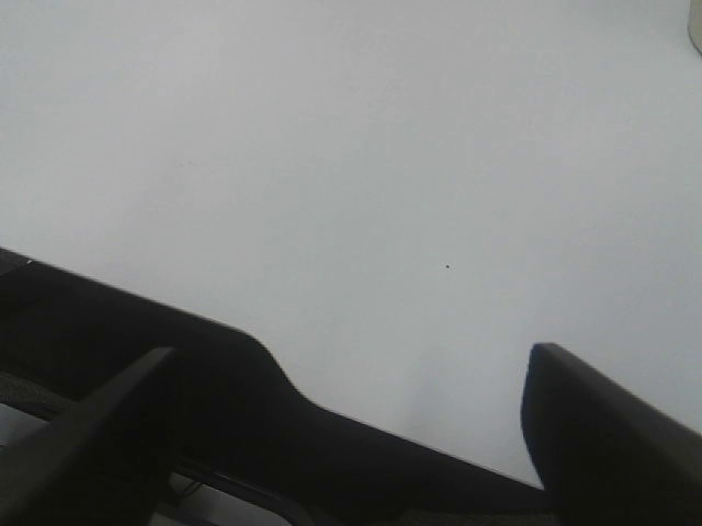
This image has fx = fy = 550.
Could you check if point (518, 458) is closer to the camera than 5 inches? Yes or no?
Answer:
No
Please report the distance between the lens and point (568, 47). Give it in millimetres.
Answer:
365 millimetres
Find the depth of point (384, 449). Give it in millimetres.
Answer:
293 millimetres
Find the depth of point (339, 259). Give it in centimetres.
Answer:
33.0 centimetres
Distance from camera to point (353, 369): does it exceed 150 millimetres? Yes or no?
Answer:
Yes
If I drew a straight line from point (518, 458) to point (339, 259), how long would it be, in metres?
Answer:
0.145 metres
